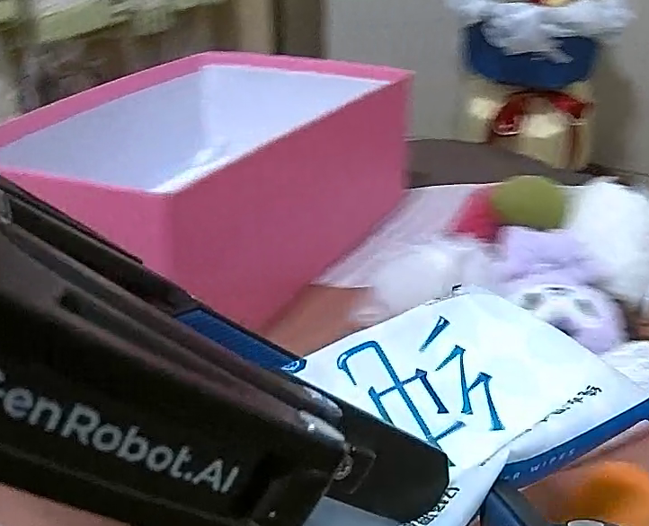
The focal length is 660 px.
nearer of the surface at (413, 1) and the surface at (231, 22): The surface at (413, 1).
further back: the surface at (493, 138) or the surface at (190, 511): The surface at (493, 138).
3D distance between the surface at (493, 138) and the surface at (56, 379): 93.5 cm.
